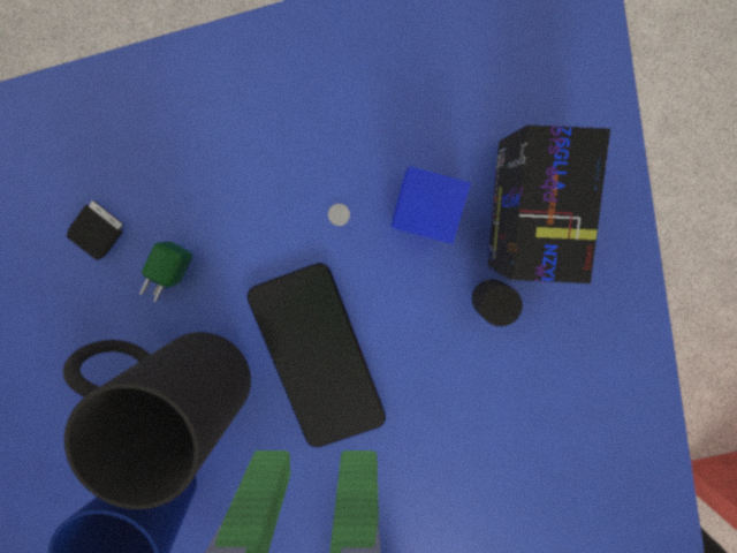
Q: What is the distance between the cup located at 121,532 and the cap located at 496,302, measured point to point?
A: ~377 mm
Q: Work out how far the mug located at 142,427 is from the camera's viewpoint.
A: ~340 mm
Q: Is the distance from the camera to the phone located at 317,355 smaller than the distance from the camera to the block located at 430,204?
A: nope
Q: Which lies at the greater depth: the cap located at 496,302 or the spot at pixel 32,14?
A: the spot at pixel 32,14
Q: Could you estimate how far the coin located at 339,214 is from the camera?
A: ~354 mm
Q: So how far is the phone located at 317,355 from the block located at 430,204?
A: ~163 mm
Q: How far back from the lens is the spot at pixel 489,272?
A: ~361 mm
